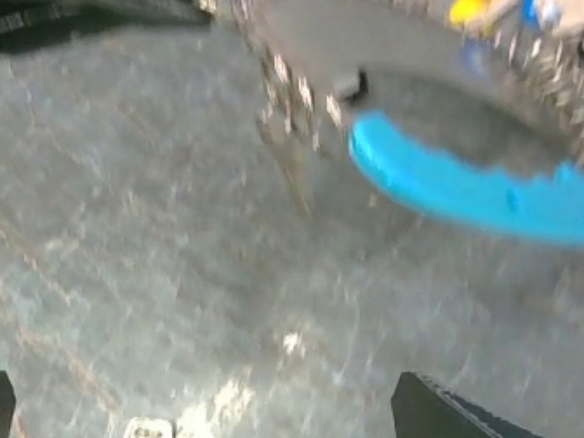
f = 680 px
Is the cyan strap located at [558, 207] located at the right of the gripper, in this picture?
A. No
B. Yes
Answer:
B
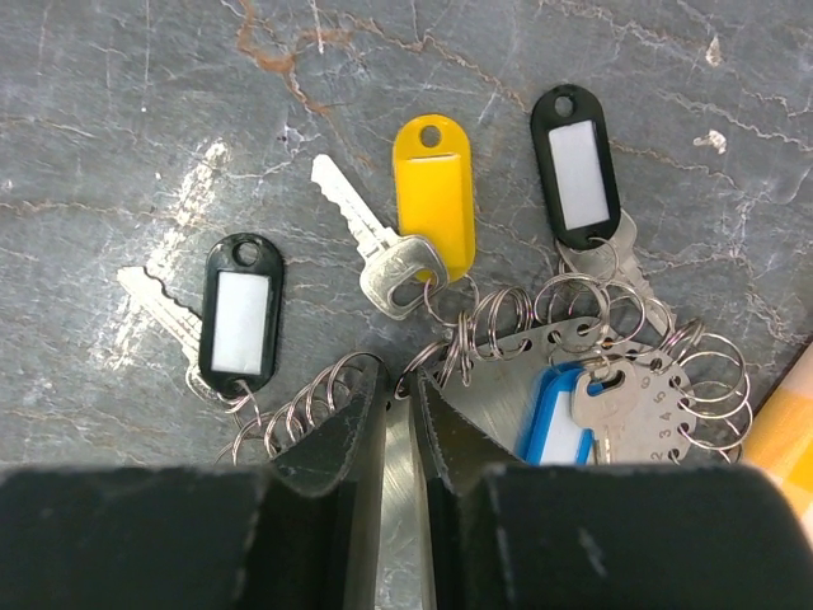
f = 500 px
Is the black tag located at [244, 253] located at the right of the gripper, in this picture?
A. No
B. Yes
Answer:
A
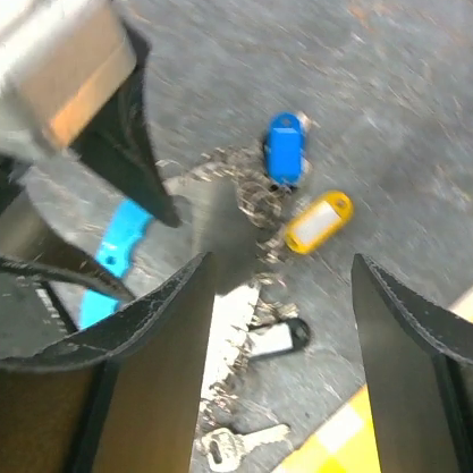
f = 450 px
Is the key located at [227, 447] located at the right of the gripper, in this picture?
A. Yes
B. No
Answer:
B
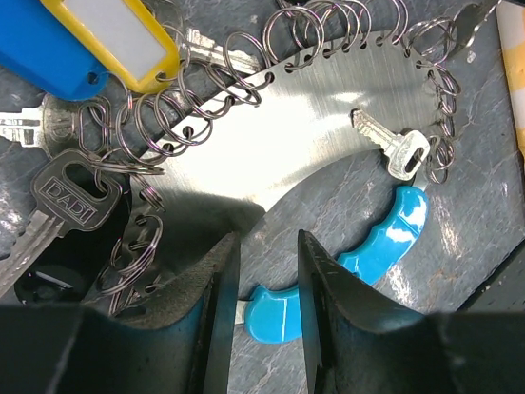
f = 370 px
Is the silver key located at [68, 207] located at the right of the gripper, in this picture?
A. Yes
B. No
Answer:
B
